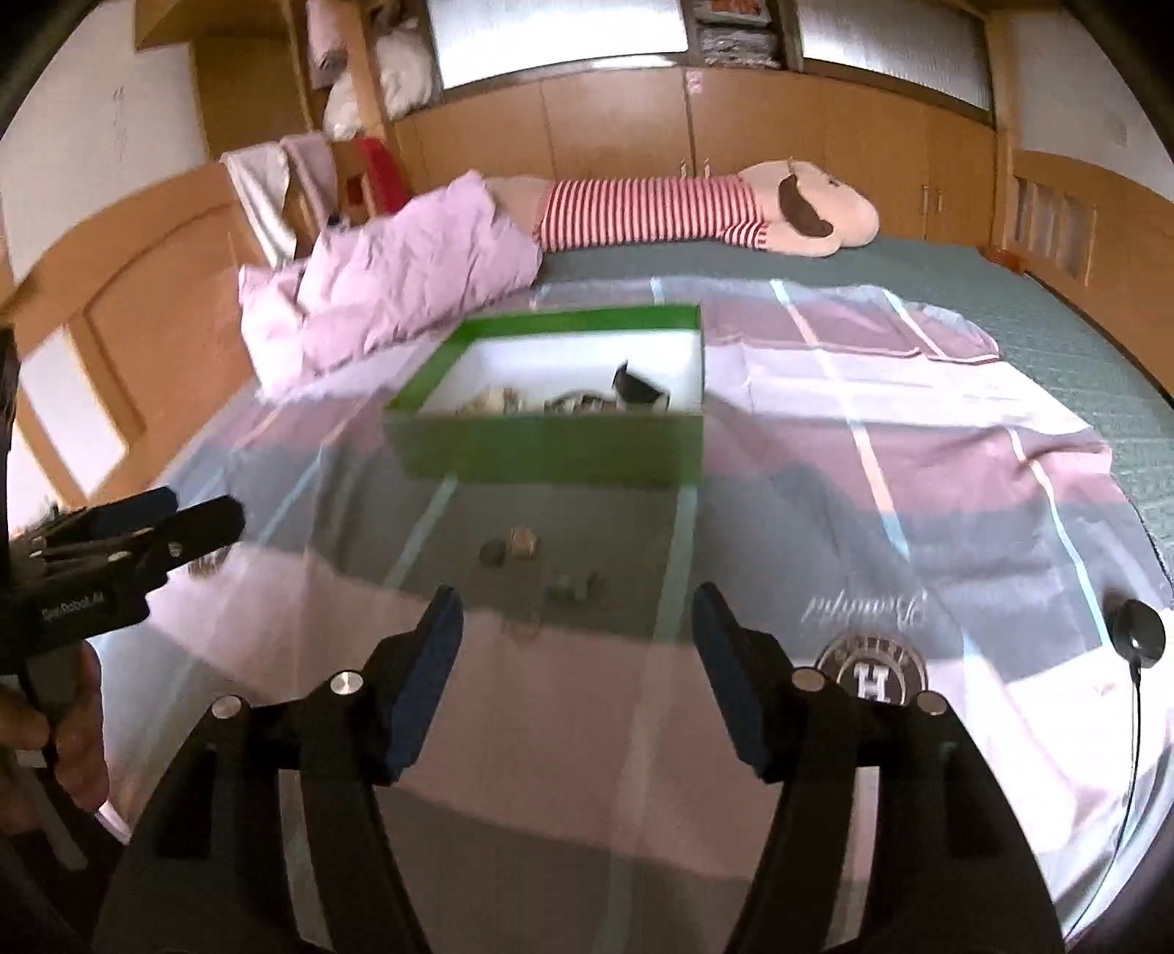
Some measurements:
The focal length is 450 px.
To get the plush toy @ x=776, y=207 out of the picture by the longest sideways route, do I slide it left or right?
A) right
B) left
B)
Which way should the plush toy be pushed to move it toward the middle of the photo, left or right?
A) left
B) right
A)
